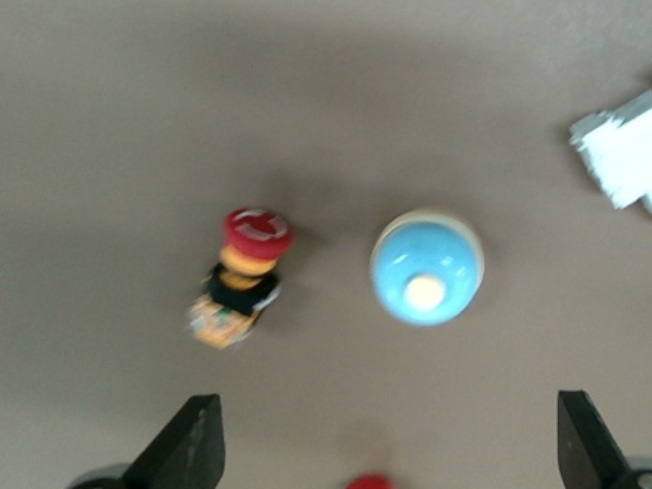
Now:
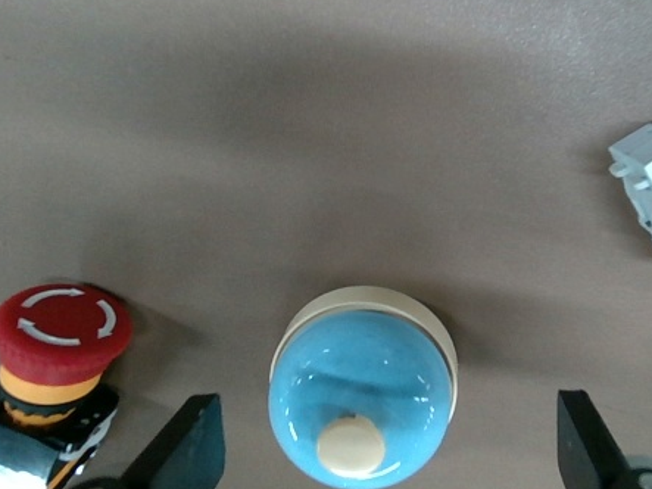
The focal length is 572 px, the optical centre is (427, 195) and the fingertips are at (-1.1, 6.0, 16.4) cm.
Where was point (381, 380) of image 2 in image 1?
[439, 258]
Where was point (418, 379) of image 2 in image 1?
[461, 258]
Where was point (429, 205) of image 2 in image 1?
[465, 161]
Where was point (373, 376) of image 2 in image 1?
[435, 256]
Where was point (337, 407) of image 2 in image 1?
[416, 272]
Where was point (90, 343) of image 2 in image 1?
[274, 239]
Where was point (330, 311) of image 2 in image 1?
[408, 223]
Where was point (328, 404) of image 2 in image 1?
[411, 271]
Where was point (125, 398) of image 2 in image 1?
[284, 279]
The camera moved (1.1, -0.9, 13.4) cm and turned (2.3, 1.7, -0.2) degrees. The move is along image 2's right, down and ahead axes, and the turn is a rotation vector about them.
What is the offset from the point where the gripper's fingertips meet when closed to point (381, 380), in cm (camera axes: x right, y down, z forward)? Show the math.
Match in image 1: (439, 258)
Lens distortion: small
Without the rotation = (439, 258) rotated by (-2.3, -1.7, 0.2) degrees = (422, 281)
Shift in y = 281 − 380 = -99 px
Pixels from centre = 281 − 195 = 86 px
Depth = (focal length × move down − pixels from centre × move ahead) ÷ shift = (572 × (-0.9) − 86 × 13.4) ÷ (-99) = (-514.8 − 1152.4) ÷ (-99) = -1667.2 ÷ (-99) = 16.8 cm
Right of the camera = (x − centre x) × depth ÷ focal length = (381 − 427) × 16.8 ÷ 572 = -1.4 cm
Down from the camera = (y − centre y) × depth ÷ focal length = (380 − 195) × 16.8 ÷ 572 = 5.4 cm
Offset = (right, down, depth) − fingertips = (-1.4, 5.4, 16.8) − (-1.1, 6.0, 16.4) = (-0.3, -0.6, 0.4) cm
Between the fingers? yes
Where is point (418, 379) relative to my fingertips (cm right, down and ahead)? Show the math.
Match in image 1: (461, 258)
Lens distortion: small
Without the rotation = (461, 258) rotated by (-2.3, -1.7, 0.2) degrees = (444, 281)
Shift in y = 281 − 379 = -98 px
Pixels from centre = 281 − 195 = 86 px
Depth = (focal length × move down − pixels from centre × move ahead) ÷ shift = (572 × (-0.9) − 86 × 13.4) ÷ (-98) = (-514.8 − 1152.4) ÷ (-98) = -1667.2 ÷ (-98) = 17.0 cm
Right of the camera = (x − centre x) × depth ÷ focal length = (418 − 427) × 17.0 ÷ 572 = -0.3 cm
Down from the camera = (y − centre y) × depth ÷ focal length = (379 − 195) × 17.0 ÷ 572 = 5.5 cm
Offset = (right, down, depth) − fingertips = (-0.3, 5.5, 17.0) − (-1.1, 6.0, 16.4) = (0.8, -0.5, 0.6) cm
Between the fingers? maybe
